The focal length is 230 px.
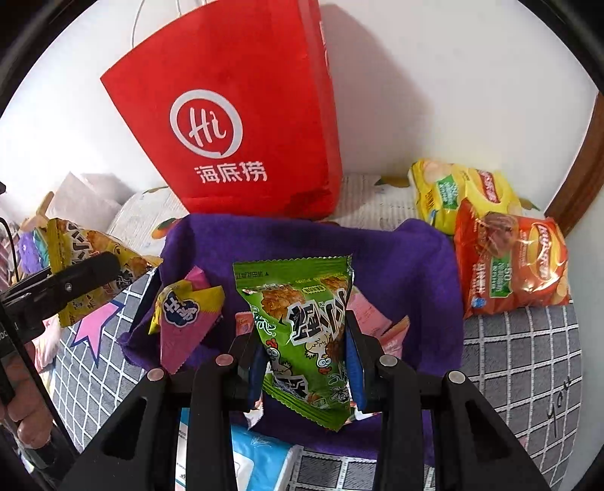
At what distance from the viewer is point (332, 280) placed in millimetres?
102

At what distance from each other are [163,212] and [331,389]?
426 millimetres

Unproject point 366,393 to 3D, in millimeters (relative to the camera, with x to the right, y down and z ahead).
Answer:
(20, 45, 66)

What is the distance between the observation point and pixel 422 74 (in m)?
0.190

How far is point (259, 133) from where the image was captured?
0.189m

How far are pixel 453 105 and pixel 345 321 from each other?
308 millimetres

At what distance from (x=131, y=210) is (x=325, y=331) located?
1.726 ft

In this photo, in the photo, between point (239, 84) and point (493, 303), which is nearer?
point (239, 84)

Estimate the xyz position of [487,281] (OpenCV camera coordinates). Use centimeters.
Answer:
(17.7, 2.4, 17.7)

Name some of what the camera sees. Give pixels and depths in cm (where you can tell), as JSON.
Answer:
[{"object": "red paper bag", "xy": [234, 125], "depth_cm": 18.2}, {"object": "pink-and-yellow candy pack", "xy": [189, 314], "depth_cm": 19.1}, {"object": "green packet", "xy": [306, 332], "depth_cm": 8.8}, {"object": "checked cloth", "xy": [529, 359]}, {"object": "purple bin", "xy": [396, 264], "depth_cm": 22.8}]

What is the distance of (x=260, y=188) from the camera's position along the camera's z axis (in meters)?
0.253

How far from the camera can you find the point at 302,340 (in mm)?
87

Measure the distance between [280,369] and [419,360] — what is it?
14.9 centimetres

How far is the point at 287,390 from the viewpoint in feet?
0.309

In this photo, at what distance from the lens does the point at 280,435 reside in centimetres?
14.3

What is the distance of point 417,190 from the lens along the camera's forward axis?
27.0cm

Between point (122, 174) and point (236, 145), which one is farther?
point (122, 174)

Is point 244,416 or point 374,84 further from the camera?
point 374,84
